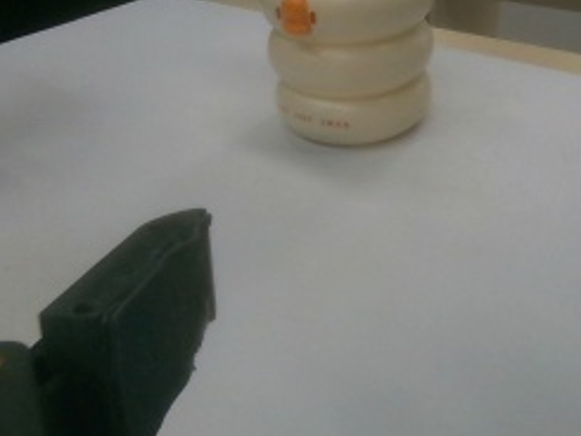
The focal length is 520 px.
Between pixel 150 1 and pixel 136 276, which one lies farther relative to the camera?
pixel 150 1

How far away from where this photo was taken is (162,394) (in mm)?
80

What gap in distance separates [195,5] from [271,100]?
26.6cm

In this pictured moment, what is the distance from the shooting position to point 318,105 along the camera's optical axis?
0.307 m

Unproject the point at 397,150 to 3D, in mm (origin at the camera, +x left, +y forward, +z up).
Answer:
(-66, 313, 42)

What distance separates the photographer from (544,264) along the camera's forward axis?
22.5 centimetres

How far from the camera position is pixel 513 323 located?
0.203 metres

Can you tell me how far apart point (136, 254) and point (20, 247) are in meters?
0.230

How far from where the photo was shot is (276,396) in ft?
0.638

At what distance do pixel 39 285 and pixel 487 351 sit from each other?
204 mm

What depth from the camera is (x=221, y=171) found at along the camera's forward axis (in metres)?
0.319

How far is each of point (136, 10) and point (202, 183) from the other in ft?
1.216

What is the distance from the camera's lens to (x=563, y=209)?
0.252 meters

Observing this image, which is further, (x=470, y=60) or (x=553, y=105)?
(x=470, y=60)

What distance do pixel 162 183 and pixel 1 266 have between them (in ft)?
0.294

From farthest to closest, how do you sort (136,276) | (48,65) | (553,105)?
(48,65) > (553,105) > (136,276)

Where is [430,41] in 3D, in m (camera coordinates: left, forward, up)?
(-0.085, 0.301, 0.107)

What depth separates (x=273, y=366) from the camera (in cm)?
20.5

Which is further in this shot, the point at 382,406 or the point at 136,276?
the point at 382,406

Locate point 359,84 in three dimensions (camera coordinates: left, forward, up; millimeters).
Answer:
(-40, 293, 77)

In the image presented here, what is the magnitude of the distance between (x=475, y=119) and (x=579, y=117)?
0.070 m

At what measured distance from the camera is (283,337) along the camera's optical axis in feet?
0.706

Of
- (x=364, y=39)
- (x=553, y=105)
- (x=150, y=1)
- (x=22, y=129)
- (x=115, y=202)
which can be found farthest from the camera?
(x=150, y=1)
